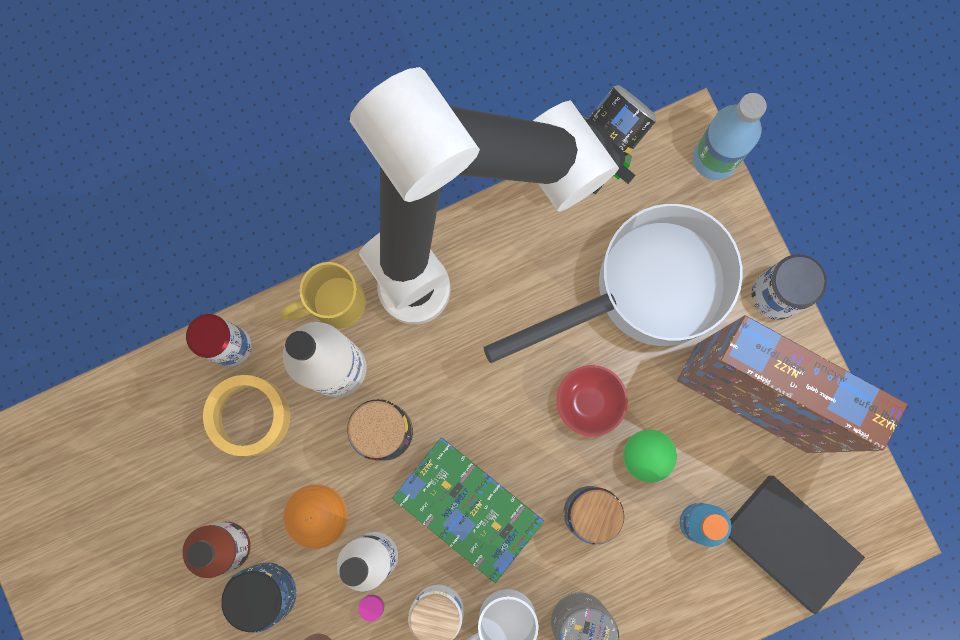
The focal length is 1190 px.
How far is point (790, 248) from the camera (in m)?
2.202
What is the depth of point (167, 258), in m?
2.214
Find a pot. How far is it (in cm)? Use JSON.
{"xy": [654, 282], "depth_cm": 154.7}
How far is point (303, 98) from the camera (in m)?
2.248
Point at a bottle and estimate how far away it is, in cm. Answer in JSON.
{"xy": [367, 561], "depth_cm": 131.8}
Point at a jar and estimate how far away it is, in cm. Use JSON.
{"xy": [379, 430], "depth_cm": 142.1}
